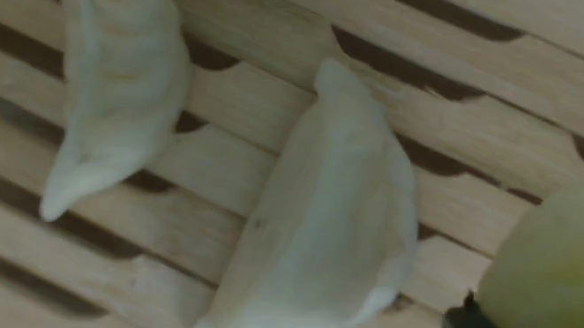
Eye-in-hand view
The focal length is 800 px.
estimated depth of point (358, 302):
14.7 centimetres
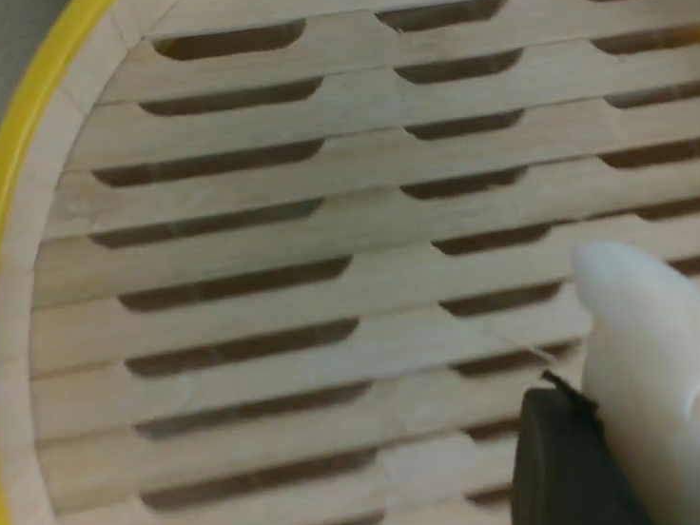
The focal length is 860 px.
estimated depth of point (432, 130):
17.8 centimetres
